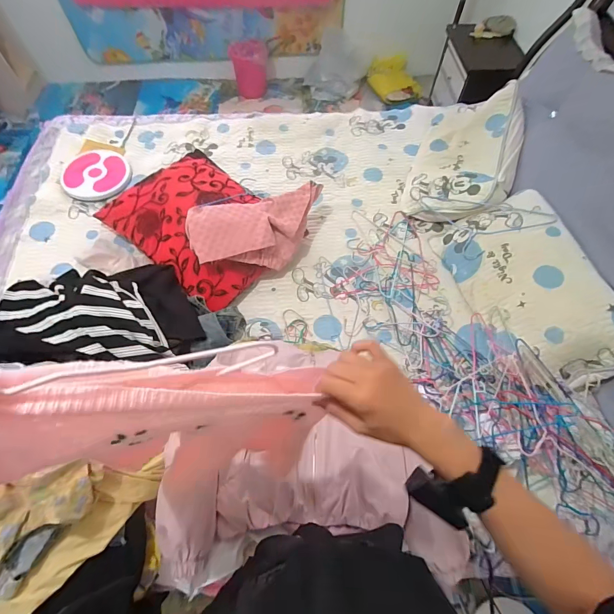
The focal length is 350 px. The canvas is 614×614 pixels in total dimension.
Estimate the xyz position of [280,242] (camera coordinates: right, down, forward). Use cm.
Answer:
(-8.8, -21.4, 115.1)

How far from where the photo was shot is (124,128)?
4.853 ft

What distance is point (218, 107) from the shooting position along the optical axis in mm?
2175

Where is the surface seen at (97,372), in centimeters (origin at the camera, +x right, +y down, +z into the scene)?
(-16.8, 5.3, 27.7)

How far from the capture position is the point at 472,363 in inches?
39.11

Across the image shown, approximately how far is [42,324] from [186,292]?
1.214 ft

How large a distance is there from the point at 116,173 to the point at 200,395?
4.507 feet

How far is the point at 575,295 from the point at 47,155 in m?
1.907

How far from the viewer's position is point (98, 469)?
659 mm

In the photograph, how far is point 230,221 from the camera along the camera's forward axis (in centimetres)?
106.9

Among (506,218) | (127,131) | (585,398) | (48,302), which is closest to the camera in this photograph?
(48,302)

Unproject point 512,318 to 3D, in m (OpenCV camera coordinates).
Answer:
(0.617, 0.035, 1.039)

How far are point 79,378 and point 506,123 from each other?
1624 mm

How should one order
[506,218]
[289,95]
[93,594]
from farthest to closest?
[289,95] > [506,218] > [93,594]

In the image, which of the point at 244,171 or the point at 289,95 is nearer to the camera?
the point at 244,171

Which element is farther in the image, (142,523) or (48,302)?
(48,302)

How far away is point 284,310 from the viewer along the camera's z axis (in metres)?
1.141

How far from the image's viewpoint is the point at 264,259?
43.82 inches

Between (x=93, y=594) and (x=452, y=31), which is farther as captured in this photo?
(x=452, y=31)

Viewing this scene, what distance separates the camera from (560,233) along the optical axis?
1068 mm

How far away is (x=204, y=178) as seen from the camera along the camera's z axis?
118.6 cm

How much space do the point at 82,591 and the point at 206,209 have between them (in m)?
0.935

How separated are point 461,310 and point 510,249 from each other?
238 millimetres
